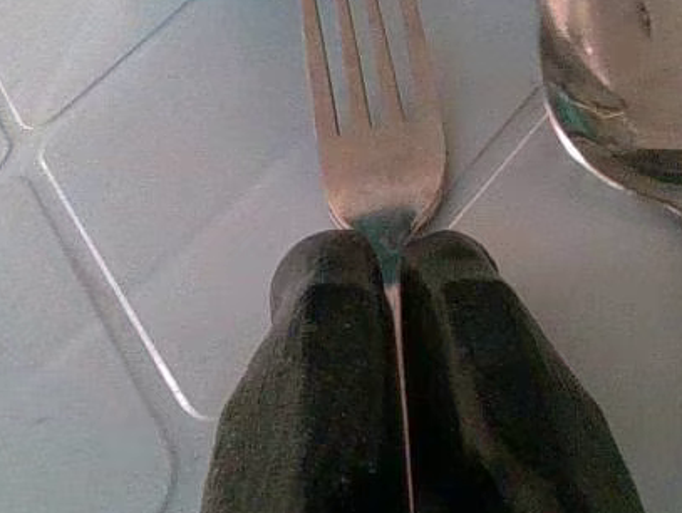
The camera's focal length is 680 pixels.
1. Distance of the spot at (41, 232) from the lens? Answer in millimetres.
146 mm or so.
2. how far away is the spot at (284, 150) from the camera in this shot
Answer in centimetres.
It's 13.0 cm away.
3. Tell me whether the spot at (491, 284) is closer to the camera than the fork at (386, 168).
Yes
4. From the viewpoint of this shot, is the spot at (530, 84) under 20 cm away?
Yes
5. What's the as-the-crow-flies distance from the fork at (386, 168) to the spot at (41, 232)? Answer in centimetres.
Somewhere around 7.9 cm.
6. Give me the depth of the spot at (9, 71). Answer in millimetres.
About 191 mm from the camera.
